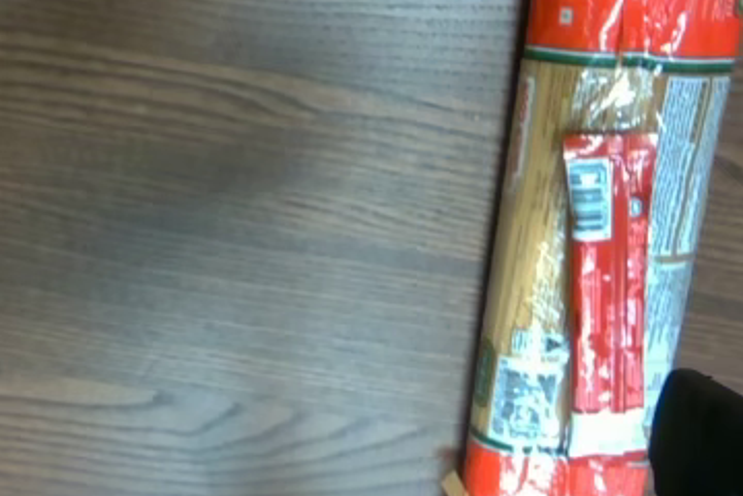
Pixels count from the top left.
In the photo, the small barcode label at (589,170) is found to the right of the gripper.
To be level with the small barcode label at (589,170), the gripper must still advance 16.1 cm.
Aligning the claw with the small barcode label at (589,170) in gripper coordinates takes 11.6 cm to the right and 4.1 cm down.
